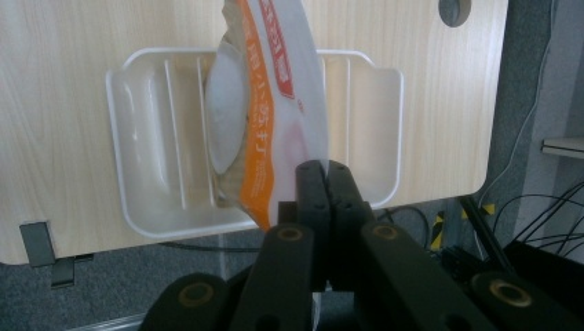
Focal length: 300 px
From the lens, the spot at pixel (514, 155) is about 1.257 meters away.
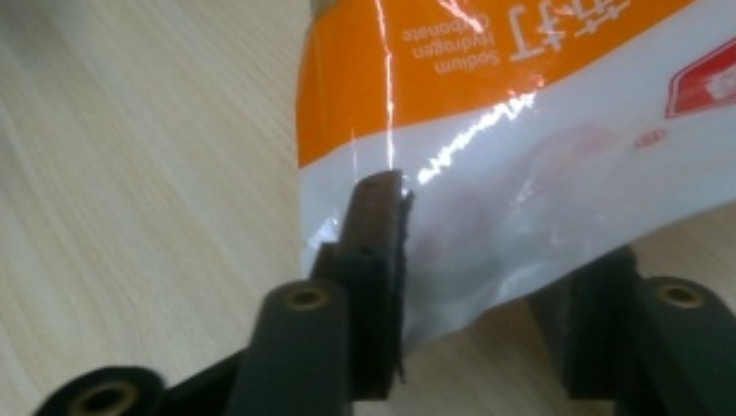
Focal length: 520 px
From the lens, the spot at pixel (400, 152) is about 0.091 meters away.
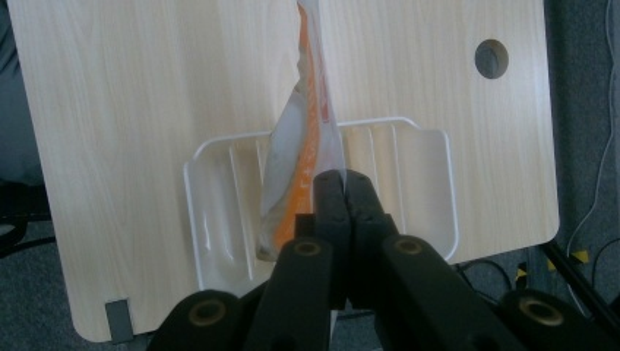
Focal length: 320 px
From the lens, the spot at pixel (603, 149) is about 1.168 meters away.
